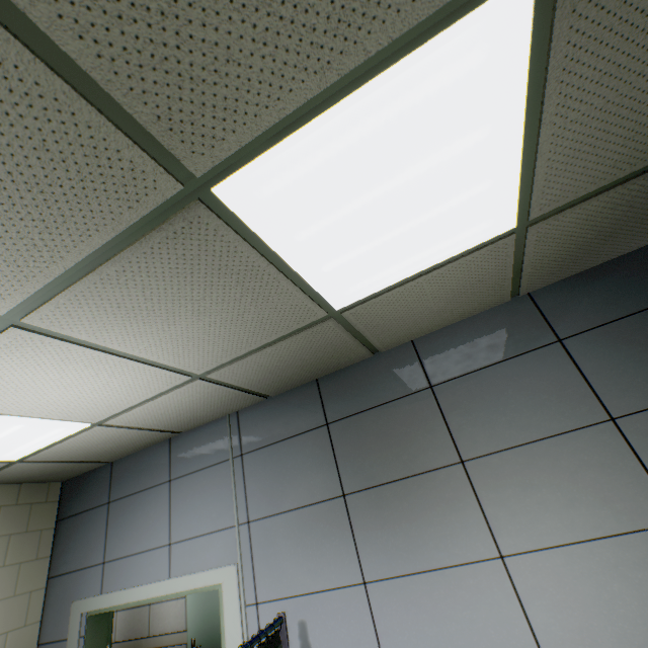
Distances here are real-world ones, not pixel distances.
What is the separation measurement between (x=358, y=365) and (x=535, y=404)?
1153 millimetres

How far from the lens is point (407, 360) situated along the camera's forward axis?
2350 millimetres

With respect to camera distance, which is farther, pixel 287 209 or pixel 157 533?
pixel 157 533

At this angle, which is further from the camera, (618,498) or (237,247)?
(618,498)

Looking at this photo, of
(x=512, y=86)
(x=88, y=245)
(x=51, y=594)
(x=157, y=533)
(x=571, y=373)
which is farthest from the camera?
(x=51, y=594)

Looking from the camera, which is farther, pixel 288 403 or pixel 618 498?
pixel 288 403

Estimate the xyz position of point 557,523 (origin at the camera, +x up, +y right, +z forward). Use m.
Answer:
(-1.04, 1.22, 1.69)

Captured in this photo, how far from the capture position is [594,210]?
5.04ft

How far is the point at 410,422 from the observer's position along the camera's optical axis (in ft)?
7.18

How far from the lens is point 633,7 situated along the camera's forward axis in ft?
2.73

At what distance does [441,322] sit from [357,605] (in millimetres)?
1838

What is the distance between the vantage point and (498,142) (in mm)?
1088

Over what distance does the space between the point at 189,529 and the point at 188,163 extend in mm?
2842

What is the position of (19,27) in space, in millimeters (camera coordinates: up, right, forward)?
(575, -591, 629)

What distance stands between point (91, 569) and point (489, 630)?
331 cm

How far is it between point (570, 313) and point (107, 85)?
7.95 ft

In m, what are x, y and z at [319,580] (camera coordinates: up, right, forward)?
(-1.66, -0.03, 2.09)

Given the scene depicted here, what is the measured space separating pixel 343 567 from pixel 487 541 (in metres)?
0.89

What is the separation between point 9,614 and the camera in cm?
286

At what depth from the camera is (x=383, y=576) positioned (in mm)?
1946

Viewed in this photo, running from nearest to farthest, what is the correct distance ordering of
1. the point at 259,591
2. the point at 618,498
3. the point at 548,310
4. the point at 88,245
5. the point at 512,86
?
the point at 512,86 < the point at 88,245 < the point at 618,498 < the point at 548,310 < the point at 259,591

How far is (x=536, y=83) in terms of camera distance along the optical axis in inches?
37.7

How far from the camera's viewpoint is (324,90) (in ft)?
2.77
